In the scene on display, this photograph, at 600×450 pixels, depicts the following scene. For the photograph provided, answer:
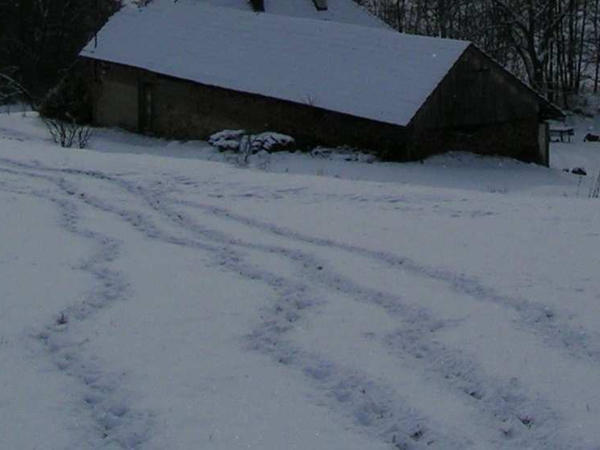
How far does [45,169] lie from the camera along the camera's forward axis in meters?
18.8

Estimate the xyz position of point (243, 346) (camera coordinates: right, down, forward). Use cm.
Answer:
(-43, 93, 881)

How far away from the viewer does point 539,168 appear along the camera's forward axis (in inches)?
1262

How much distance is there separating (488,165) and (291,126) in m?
5.70

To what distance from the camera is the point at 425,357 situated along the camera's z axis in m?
8.39

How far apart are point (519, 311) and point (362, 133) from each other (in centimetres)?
2194

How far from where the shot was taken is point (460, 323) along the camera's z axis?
30.1ft

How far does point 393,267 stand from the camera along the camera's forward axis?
11.3 m

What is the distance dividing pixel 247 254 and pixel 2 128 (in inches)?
1068

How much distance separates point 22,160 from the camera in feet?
64.8

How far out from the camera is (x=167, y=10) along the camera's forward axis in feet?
133

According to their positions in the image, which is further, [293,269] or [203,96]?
[203,96]

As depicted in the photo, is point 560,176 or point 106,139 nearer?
point 560,176

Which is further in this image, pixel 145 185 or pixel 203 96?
pixel 203 96

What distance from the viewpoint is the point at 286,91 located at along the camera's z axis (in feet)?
107

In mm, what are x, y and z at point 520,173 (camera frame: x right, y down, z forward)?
(5898, -1372, 30357)

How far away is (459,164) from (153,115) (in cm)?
1131

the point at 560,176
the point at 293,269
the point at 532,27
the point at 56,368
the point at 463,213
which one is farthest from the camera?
the point at 532,27

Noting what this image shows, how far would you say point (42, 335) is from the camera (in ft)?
29.7

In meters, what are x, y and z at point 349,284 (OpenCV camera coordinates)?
(0.46, 0.55, 10.62)

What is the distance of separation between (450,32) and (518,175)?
100 ft

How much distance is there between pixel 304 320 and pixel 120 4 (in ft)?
176

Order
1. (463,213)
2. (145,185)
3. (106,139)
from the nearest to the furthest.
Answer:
(463,213) → (145,185) → (106,139)
